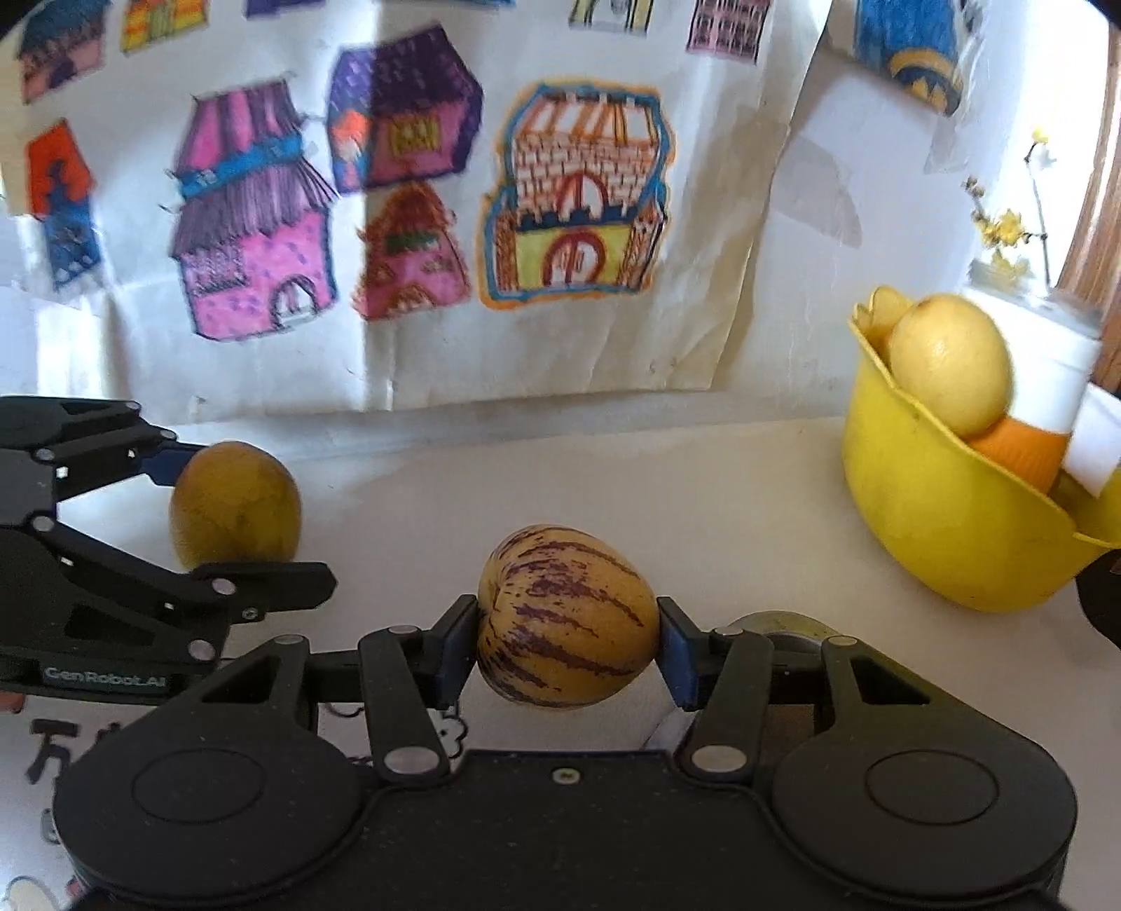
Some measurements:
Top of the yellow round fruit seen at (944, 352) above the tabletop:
13.5 centimetres.
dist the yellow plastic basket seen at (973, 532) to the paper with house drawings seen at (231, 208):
33.4 centimetres.
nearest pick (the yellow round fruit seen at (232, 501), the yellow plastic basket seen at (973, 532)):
The yellow round fruit.
